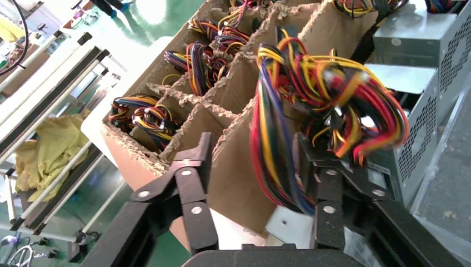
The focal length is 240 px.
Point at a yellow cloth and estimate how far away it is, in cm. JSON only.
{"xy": [44, 155], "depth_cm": 141.7}
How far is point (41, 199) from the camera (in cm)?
140.2
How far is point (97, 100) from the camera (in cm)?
198.6
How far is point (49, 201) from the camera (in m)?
1.462
